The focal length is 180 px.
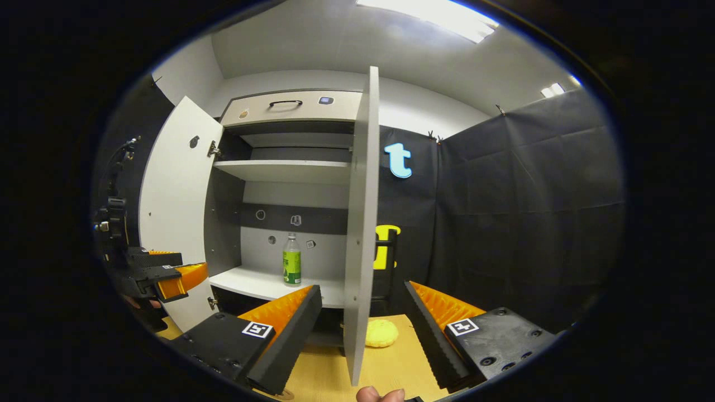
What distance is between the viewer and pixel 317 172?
546mm

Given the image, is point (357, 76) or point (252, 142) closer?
point (252, 142)

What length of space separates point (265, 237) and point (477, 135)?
139.4 centimetres

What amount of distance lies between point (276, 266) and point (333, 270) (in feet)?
0.833

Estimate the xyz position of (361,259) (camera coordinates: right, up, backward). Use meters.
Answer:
(0.003, -0.073, -0.201)

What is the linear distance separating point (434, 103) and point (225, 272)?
8.199 feet

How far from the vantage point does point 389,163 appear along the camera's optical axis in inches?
46.50

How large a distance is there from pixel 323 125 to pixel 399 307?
1331 millimetres

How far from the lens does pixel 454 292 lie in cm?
89.7

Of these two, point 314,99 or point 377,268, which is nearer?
point 314,99

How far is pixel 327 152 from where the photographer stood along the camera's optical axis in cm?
77.5

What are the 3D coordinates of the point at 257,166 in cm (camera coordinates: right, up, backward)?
(-29.9, 13.2, -45.7)

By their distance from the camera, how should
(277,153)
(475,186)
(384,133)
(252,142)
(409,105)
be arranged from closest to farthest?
(252,142) → (277,153) → (475,186) → (384,133) → (409,105)

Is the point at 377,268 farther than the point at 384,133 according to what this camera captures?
No

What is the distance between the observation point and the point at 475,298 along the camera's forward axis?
724mm

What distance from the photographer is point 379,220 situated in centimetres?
111.0

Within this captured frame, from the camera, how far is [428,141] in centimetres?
135.9

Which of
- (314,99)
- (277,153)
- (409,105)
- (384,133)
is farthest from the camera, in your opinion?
(409,105)

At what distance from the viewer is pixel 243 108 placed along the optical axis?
44.1 cm

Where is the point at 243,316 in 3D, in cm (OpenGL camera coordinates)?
(-7.1, -7.8, -7.2)

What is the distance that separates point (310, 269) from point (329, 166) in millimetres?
527

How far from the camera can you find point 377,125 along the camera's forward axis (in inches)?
8.77

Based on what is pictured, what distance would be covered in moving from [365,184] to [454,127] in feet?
6.811
